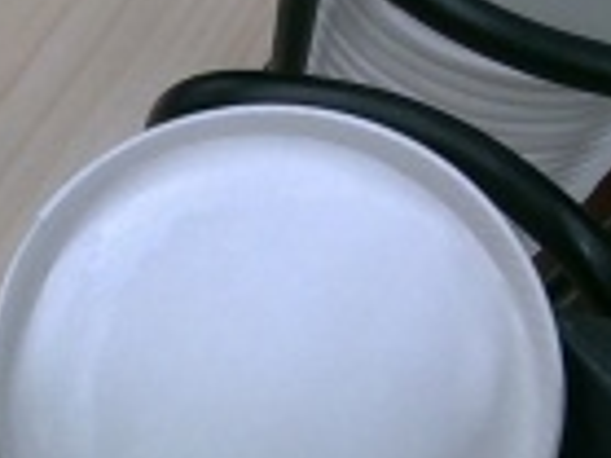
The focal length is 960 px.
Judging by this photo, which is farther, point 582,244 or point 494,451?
point 582,244

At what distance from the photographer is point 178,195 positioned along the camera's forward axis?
8.3 centimetres

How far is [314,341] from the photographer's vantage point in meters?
0.079

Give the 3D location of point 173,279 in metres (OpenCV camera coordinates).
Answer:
(-0.011, 0.004, 0.080)

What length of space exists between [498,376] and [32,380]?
3.9cm

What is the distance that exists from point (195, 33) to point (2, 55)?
0.056 m

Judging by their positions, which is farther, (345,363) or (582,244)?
(582,244)

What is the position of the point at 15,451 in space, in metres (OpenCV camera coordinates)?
(-0.024, 0.018, 0.075)

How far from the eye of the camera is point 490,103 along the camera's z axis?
0.517 feet

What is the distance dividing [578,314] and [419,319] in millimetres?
24

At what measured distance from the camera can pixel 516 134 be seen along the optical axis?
16.5 centimetres

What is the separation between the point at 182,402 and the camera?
7.6 centimetres

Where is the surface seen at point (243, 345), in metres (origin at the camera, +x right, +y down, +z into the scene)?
(-0.005, 0.010, 0.078)

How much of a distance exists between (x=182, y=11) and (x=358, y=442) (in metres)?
0.222

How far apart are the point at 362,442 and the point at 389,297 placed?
0.49 inches

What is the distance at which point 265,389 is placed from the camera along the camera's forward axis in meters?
0.077

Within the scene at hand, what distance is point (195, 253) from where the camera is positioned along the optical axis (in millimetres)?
81

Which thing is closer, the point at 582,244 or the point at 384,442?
the point at 384,442

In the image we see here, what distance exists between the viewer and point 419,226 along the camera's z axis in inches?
3.31

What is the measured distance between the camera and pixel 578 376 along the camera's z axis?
3.50 inches
